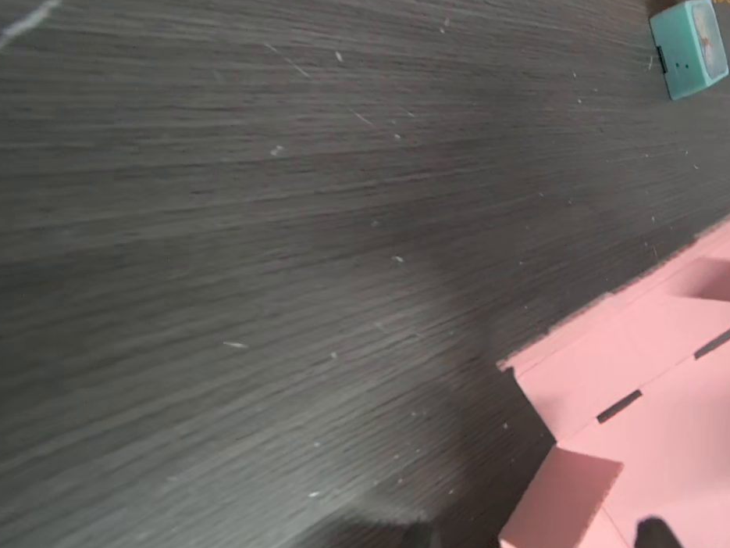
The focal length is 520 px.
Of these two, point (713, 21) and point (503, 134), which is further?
point (713, 21)

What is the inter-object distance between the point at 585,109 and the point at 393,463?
0.209 m

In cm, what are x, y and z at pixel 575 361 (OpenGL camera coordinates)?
(7.5, -3.0, -17.9)

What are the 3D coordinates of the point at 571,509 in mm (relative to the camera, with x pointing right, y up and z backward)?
(69, -75, -167)

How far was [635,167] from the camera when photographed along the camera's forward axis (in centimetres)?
30.5

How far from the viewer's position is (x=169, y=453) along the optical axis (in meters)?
0.159

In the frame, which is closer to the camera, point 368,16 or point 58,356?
point 58,356

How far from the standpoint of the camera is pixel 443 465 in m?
0.202

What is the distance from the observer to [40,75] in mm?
154

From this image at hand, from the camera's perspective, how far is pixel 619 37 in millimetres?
311

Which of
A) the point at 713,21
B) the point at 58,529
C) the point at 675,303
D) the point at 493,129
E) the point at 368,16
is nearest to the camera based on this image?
the point at 58,529

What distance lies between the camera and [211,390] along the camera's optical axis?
0.542ft

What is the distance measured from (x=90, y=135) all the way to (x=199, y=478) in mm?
86

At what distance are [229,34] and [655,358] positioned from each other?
0.177 m

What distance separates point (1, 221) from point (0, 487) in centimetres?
5.4

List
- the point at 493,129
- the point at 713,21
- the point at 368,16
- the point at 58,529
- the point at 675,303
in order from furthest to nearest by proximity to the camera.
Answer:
the point at 713,21 → the point at 493,129 → the point at 368,16 → the point at 675,303 → the point at 58,529

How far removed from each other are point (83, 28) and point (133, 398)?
88 mm

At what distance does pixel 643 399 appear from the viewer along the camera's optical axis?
0.189 metres

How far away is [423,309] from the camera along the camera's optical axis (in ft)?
0.671

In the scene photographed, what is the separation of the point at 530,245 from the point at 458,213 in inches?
1.82

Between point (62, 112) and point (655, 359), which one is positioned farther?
point (655, 359)

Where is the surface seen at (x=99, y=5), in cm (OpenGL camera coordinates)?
(-6.4, 6.5, -16.1)

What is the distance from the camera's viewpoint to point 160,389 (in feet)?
0.522
